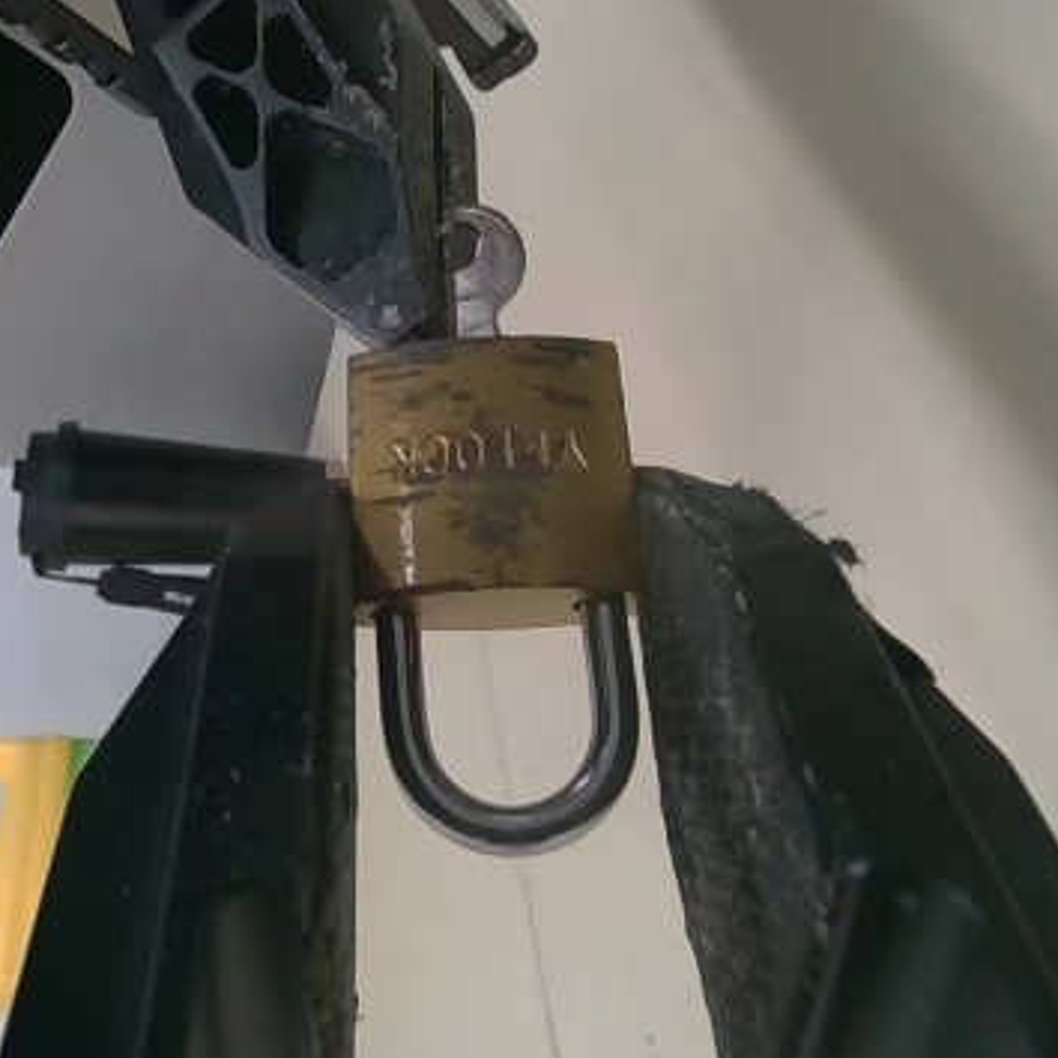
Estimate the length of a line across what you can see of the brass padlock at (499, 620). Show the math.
Physical size ≈ 4.3 cm
Edges: (485, 337), (512, 851)
Size in the image = sqrt((512 - 485)^2 + (851 - 337)^2) = 515 px
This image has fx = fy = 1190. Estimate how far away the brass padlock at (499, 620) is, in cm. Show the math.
Depth = focal length * physical size / size in the image = 1190 * 4.3 / 515 = 9.9 cm
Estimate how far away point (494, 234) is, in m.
0.116
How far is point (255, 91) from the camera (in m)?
0.120
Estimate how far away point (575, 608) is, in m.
0.101
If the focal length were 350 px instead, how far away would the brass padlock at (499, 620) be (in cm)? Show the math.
Depth = focal length * physical size / size in the image = 350 * 4.3 / 515 = 2.9 cm
